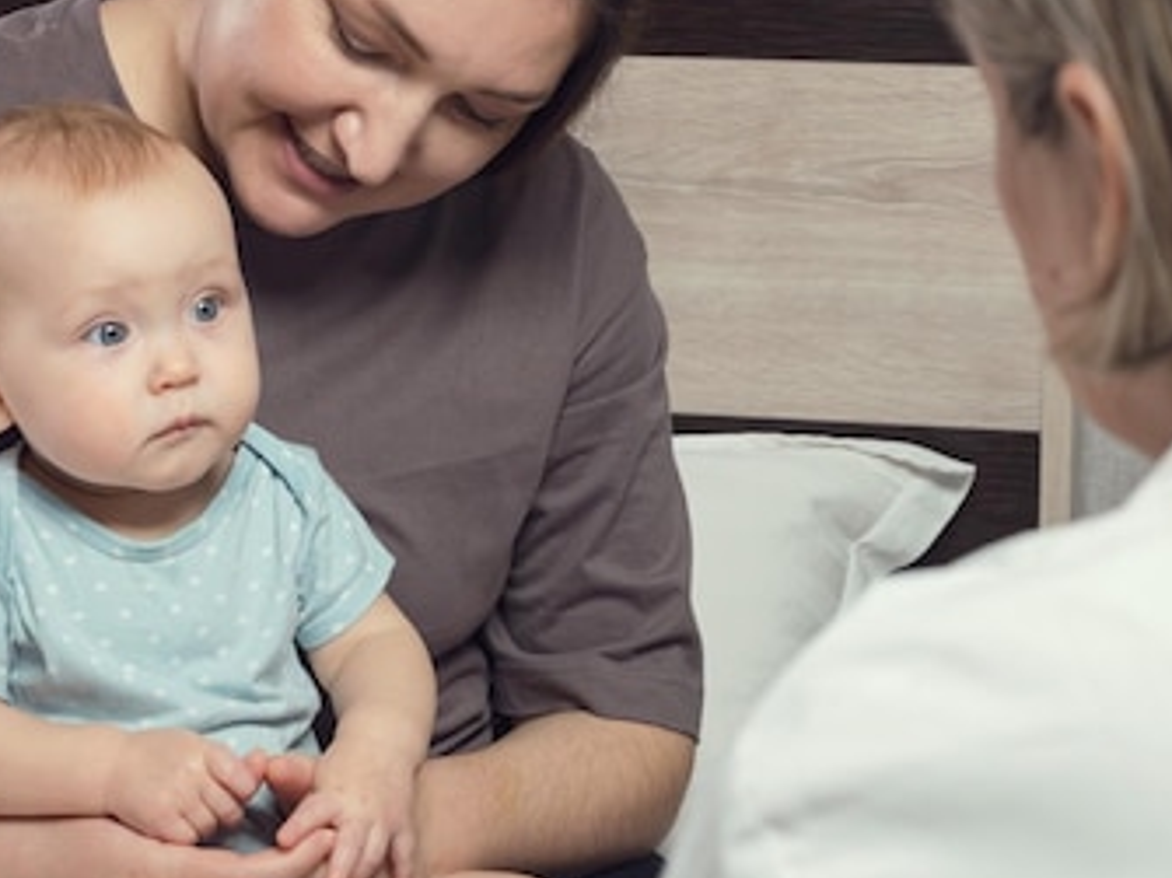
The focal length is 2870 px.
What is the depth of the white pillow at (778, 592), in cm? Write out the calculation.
Endpoints: (676, 437), (676, 843)
Real span ≈ 31.0 cm
Span in the image = 843 - 437 = 406 px
Depth = focal length · real span / span in the image = 2870 · 31.0 / 406 = 219.1 cm
